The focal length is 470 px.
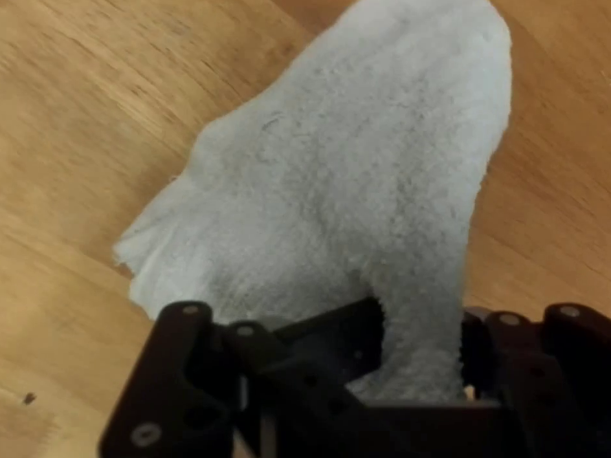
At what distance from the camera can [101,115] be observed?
0.221 meters

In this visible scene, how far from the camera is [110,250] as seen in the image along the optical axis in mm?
229

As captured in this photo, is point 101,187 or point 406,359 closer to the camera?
point 406,359

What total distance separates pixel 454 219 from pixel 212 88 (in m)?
0.143

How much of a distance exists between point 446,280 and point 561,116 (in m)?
0.193

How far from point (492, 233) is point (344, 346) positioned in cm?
17.7

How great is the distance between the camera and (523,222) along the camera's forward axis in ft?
0.928

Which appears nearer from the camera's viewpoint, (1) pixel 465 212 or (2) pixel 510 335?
(2) pixel 510 335

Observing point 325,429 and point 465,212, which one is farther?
point 465,212

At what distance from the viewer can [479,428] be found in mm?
86

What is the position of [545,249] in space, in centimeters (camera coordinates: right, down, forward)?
(14.3, 1.2, 28.9)

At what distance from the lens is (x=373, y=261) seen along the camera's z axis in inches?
5.82

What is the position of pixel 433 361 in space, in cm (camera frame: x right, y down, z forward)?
(3.7, 3.8, 13.7)

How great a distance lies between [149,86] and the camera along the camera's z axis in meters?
0.224

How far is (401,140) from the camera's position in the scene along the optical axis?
15.1 centimetres

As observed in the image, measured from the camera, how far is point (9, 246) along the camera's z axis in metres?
0.218

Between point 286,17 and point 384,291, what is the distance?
0.157m
